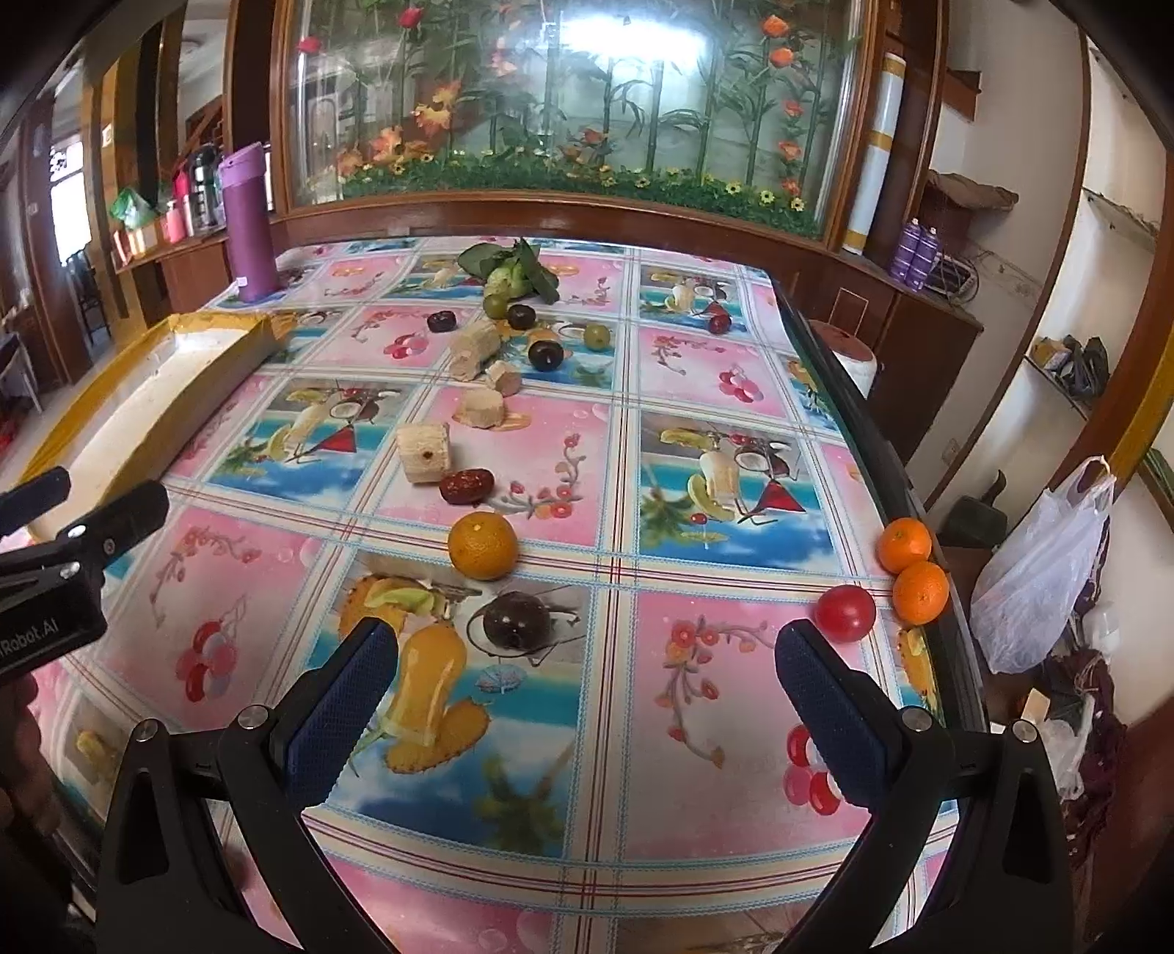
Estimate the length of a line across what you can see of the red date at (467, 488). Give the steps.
Real size ≈ 3.0 cm
Endpoints: (439, 488), (494, 488)
Size in pixels = 494 − 439 = 55 px
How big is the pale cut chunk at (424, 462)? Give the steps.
Real size ≈ 3.4 cm
Endpoints: (421, 422), (426, 485)
Size in pixels = √((426 − 421)² + (485 − 422)²) = 63 px
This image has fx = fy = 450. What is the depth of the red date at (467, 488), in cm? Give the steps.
Distance = focal length × real size / size in pixels = 450 × 3.0 / 55 = 24.5 cm
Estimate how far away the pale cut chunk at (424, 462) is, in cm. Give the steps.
Distance = focal length × real size / size in pixels = 450 × 3.4 / 63 = 24.3 cm
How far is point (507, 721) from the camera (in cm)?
16.2
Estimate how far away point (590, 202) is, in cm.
107.6
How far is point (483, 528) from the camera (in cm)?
19.7
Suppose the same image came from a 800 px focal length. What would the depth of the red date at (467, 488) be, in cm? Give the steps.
Distance = focal length × real size / size in pixels = 800 × 3.0 / 55 = 43.6 cm
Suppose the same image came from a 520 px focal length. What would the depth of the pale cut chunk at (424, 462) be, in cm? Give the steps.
Distance = focal length × real size / size in pixels = 520 × 3.4 / 63 = 28.1 cm
